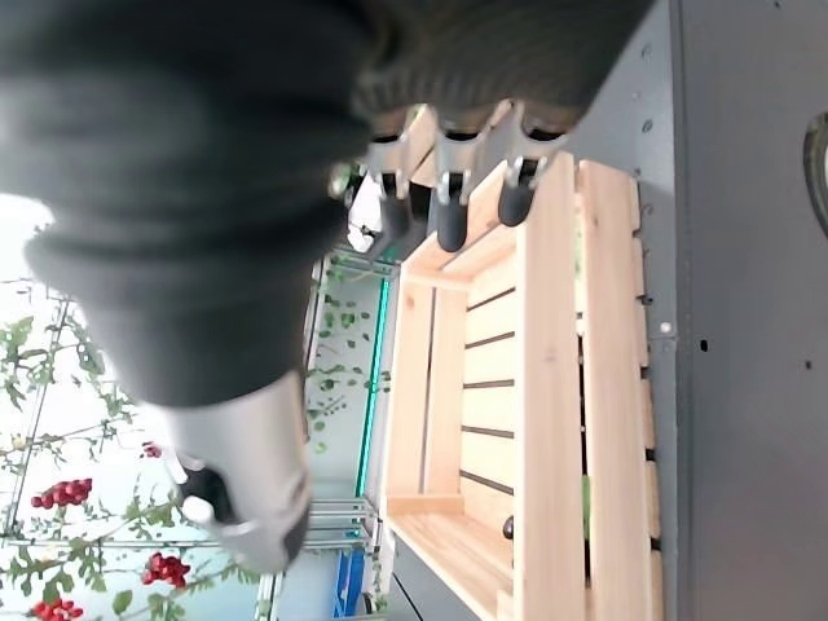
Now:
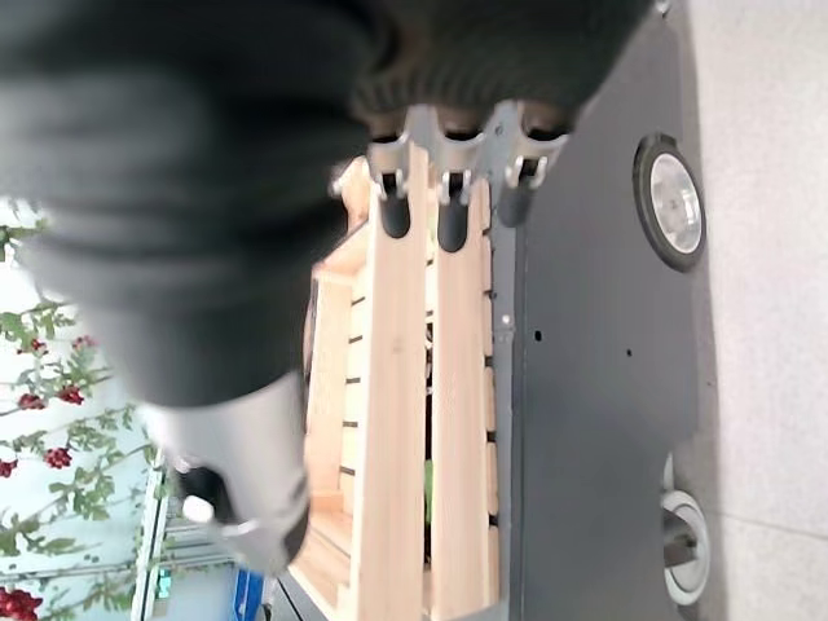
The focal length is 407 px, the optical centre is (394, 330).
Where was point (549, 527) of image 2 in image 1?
[720, 554]
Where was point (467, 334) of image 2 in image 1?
[621, 343]
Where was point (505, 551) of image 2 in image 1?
[670, 578]
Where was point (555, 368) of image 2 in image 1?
[724, 381]
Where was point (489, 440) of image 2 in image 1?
[649, 458]
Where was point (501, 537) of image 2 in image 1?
[665, 563]
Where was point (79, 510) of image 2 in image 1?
hidden
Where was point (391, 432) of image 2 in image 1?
[547, 444]
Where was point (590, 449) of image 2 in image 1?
[765, 472]
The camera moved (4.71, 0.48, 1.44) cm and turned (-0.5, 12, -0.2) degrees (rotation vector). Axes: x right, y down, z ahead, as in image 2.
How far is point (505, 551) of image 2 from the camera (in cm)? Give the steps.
Same point in image 1: (670, 578)
Lens distortion: small
Corrected for the turn = (670, 578) rotated by (0.5, -12, 0.2) degrees = (558, 548)
Shift in x = 558 - 505 = 53 px
Pixels from centre = 558 - 394 = 164 px
Depth = (focal length * move right - pixels from centre * move ahead) / shift = (407 * 4.71 - 164 * 1.44) / 53 = (1916.97 - 236.16) / 53 = 1680.81 / 53 = 31.7 cm
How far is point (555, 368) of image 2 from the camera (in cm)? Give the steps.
Same point in image 1: (724, 381)
Lens distortion: small
Corrected for the turn = (724, 381) rotated by (0.5, -12, 0.2) degrees = (601, 372)
Shift in x = 601 - 555 = 46 px
Pixels from centre = 601 - 394 = 207 px
Depth = (focal length * move right - pixels from centre * move ahead) / shift = (407 * 4.71 - 207 * 1.44) / 46 = (1916.97 - 298.08) / 46 = 1618.89 / 46 = 35.2 cm
